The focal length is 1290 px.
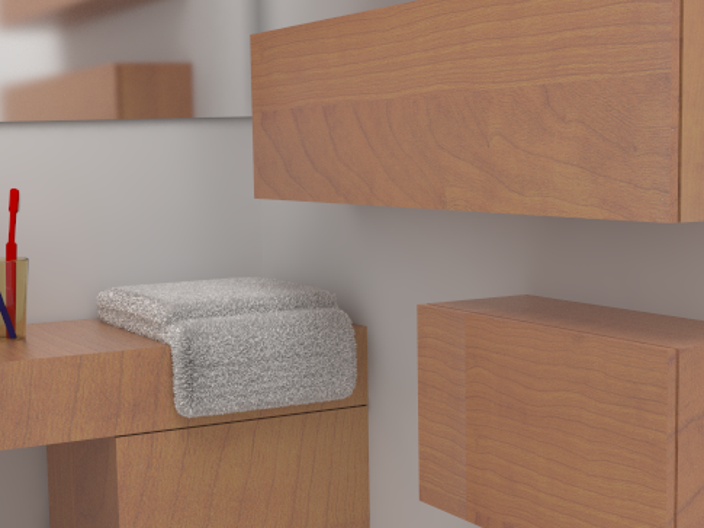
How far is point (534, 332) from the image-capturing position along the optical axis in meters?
1.39

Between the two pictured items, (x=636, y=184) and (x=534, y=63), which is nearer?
(x=636, y=184)

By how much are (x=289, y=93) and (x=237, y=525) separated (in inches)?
25.4

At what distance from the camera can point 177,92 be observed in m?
2.19

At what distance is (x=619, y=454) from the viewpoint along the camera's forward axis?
129cm

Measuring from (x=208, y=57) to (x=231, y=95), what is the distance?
0.25ft

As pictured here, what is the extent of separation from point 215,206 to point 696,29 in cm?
119

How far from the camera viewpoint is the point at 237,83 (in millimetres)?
2246

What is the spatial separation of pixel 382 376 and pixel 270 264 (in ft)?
1.31

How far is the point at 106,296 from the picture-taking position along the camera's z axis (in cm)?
208

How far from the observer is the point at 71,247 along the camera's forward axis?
2.12 metres

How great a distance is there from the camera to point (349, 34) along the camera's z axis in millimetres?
1677

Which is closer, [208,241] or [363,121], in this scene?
[363,121]

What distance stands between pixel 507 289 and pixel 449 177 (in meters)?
0.25

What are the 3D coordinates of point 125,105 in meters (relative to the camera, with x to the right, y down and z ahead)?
(-0.38, -0.27, 2.15)

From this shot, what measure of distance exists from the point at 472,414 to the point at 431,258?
39 cm

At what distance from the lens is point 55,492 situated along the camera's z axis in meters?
2.09

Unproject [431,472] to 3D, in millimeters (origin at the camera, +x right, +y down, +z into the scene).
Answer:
(96, 253, 1574)

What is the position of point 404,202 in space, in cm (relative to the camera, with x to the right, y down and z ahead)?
(6, -8, 159)

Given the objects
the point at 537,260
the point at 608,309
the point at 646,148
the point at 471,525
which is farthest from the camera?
the point at 471,525

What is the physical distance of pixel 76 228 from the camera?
83.7 inches

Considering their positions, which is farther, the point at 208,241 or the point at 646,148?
the point at 208,241

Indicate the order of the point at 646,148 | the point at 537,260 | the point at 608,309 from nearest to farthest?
the point at 646,148 → the point at 608,309 → the point at 537,260
